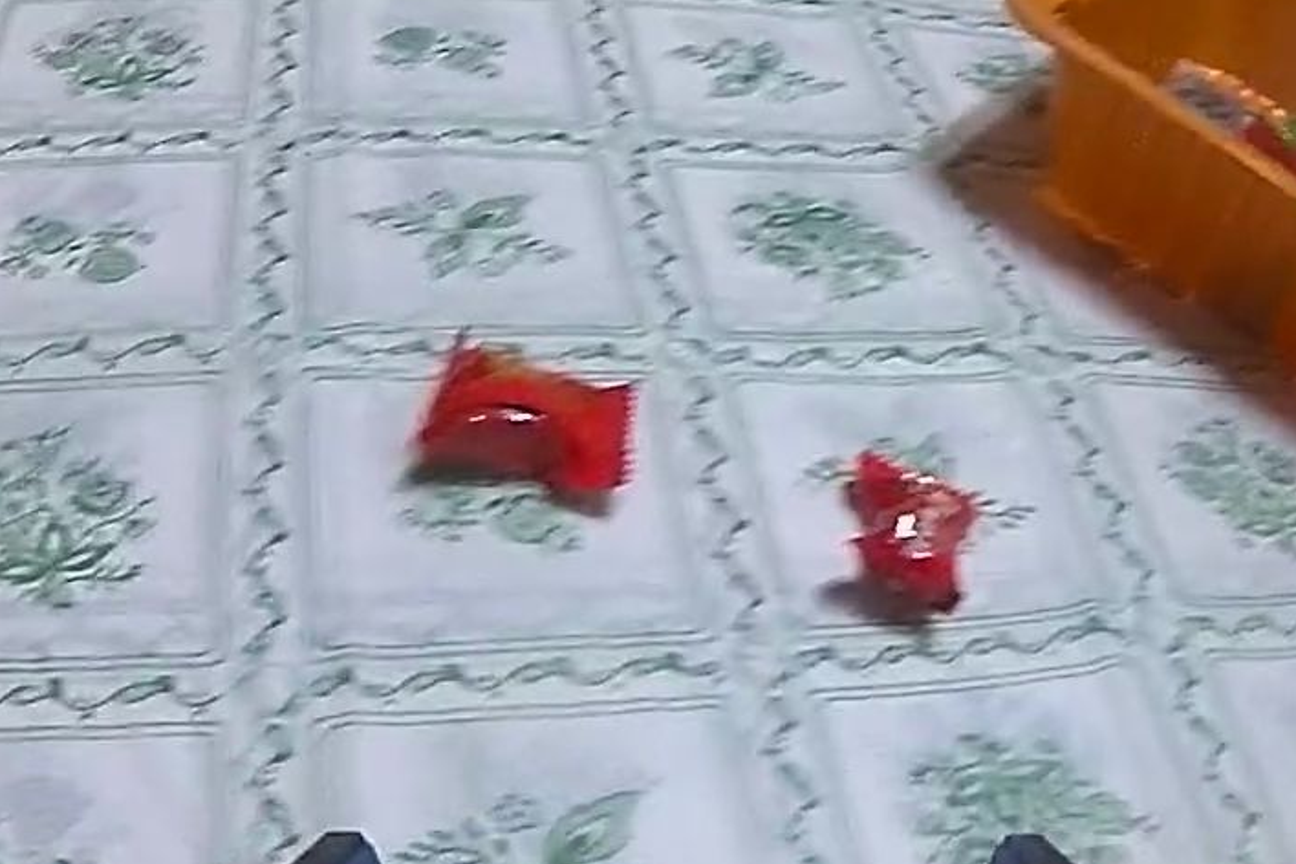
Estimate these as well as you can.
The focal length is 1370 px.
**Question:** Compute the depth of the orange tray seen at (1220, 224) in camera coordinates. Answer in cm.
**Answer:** roughly 37 centimeters

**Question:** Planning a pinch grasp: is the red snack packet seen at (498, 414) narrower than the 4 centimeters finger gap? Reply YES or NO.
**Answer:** YES

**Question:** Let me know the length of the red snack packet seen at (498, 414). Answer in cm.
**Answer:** roughly 4 centimeters

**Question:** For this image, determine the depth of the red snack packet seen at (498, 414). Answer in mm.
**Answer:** roughly 290 millimeters

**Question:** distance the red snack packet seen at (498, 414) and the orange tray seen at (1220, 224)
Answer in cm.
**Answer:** roughly 22 centimeters

